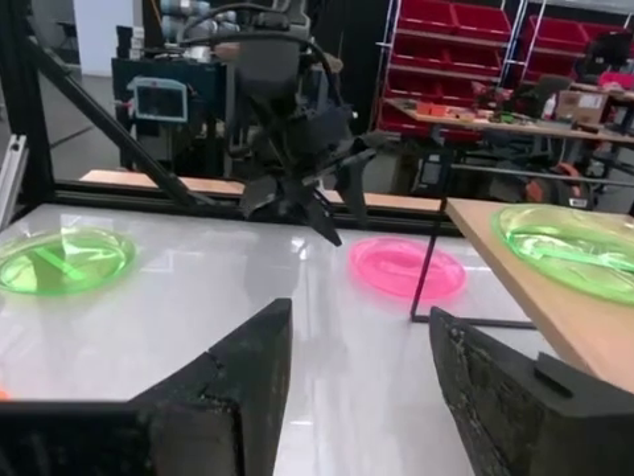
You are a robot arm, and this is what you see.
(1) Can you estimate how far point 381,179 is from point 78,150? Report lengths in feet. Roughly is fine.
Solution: About 8 feet
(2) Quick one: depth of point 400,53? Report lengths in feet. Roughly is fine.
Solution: About 12 feet
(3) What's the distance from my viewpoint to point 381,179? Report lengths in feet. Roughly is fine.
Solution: About 11 feet
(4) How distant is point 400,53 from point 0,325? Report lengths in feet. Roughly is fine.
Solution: About 12 feet
